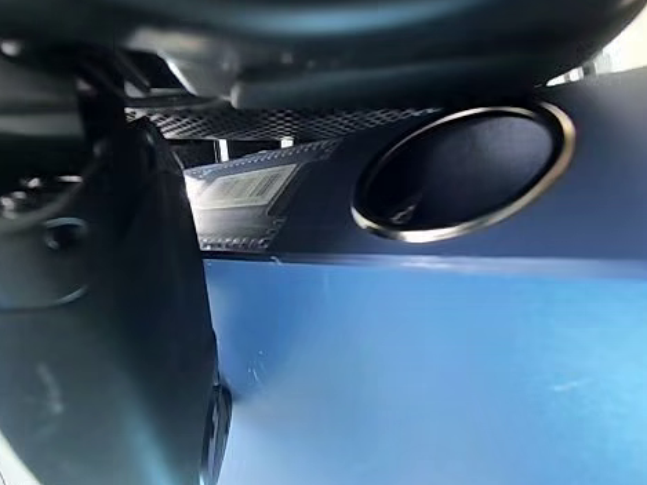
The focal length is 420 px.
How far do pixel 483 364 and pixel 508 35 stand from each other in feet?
0.163

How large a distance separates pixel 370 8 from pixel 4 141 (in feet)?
0.165

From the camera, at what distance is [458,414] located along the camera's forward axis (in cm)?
7.7

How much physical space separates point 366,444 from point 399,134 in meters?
0.070

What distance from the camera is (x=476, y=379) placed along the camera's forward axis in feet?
0.234

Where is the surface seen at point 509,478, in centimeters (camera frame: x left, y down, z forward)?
(-3.6, 4.6, 8.0)

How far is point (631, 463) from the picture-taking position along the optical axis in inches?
2.52

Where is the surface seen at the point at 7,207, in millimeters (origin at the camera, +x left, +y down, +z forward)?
(40, -5, 51)

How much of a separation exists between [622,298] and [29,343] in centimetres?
8.1

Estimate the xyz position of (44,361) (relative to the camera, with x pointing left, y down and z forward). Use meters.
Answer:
(0.042, 0.018, 0.060)

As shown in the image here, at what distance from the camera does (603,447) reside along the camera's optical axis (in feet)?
0.215

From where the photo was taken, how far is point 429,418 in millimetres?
81

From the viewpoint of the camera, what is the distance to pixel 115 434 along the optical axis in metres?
0.068

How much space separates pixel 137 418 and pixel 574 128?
0.283 feet

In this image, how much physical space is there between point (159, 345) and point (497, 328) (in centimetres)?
5.4

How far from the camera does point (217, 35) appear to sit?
55 mm

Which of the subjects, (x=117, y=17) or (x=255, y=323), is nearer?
(x=117, y=17)

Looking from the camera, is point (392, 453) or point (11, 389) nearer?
point (11, 389)

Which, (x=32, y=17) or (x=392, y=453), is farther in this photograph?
(x=392, y=453)

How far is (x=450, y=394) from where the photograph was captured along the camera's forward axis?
0.249 ft

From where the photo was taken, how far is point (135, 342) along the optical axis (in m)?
0.062
